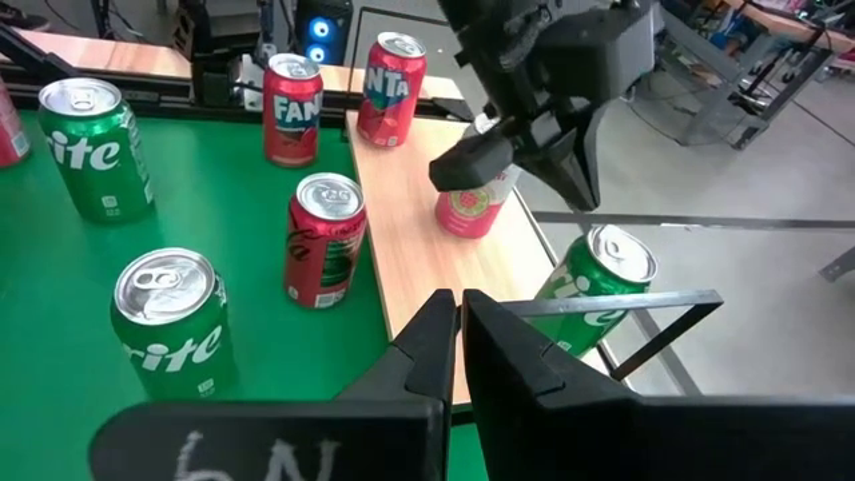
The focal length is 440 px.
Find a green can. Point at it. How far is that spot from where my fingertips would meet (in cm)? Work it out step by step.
Where the fingertips would meet: at (467, 310), depth ≈ 10.9 cm
Green can: at (87, 119), depth ≈ 34.2 cm
Forward = object depth - fingertip depth = 34.2 - 10.9 = 23.3 cm
Right of the fingertips ≈ -27.9 cm
Down from the fingertips ≈ -11.1 cm
Distance = sqrt(forward^2 + right^2 + down^2) = sqrt(23.3^2 + (-27.9)^2 + (-11.1)^2) = 38.0 cm
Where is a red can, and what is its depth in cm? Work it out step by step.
Position in the image: (396, 67)
Opposite edges: (380, 145), (403, 34)
Size in the image = sqrt((403 - 380)^2 + (145 - 34)^2) = 113 px
True size ≈ 12.7 cm
Depth = focal length * true size / size in the image = 440 * 12.7 / 113 = 49.5 cm
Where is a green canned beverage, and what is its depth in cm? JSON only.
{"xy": [167, 309], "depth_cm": 24.9}
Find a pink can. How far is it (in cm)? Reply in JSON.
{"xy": [468, 207], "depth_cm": 42.8}
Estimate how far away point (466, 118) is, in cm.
68.3
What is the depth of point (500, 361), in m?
0.075
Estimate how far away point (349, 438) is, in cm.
3.5
